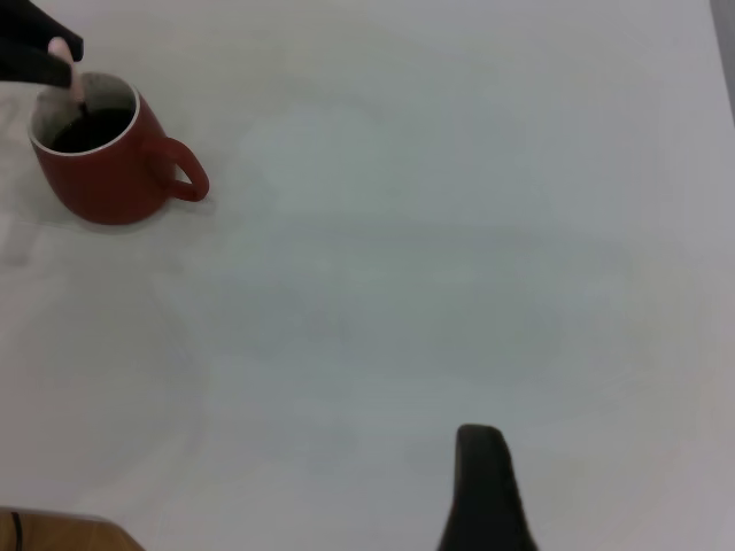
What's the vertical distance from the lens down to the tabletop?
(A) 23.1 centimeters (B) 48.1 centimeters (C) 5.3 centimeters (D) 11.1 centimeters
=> B
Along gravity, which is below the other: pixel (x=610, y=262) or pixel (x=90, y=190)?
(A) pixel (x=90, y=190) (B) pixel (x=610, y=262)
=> B
